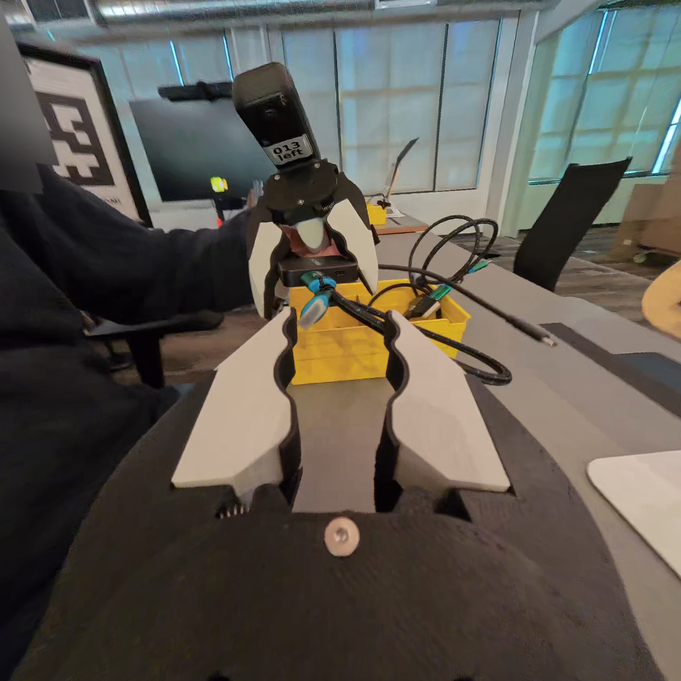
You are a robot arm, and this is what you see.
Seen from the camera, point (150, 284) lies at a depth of 41 centimetres.
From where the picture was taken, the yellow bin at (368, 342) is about 42 centimetres away.
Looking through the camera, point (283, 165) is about 28 centimetres away.
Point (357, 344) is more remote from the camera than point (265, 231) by 16 centimetres.
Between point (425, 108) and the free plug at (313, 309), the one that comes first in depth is the free plug at (313, 309).
